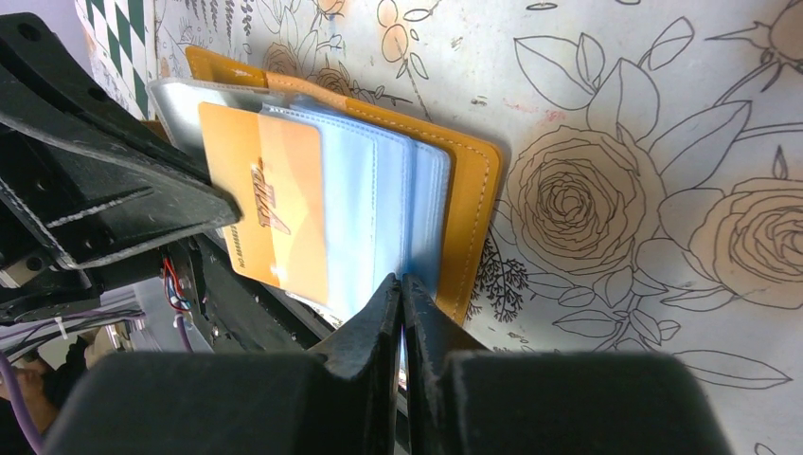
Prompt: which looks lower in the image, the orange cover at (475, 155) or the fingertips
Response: the fingertips

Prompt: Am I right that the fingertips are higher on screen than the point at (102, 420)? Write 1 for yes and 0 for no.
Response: 1

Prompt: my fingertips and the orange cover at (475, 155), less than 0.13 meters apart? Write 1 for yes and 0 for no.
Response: 1

